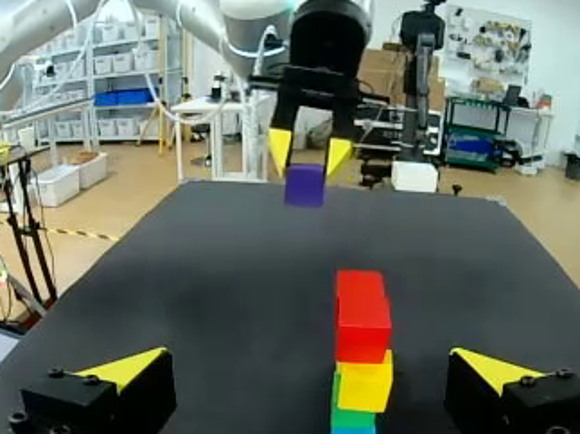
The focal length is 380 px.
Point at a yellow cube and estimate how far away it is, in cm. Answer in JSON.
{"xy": [367, 382], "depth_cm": 20.8}
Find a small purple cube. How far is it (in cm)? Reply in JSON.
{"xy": [302, 176], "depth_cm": 29.6}
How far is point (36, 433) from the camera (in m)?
0.052
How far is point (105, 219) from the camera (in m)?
2.315
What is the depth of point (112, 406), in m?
0.068
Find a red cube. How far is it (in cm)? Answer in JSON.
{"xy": [361, 302], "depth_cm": 22.9}
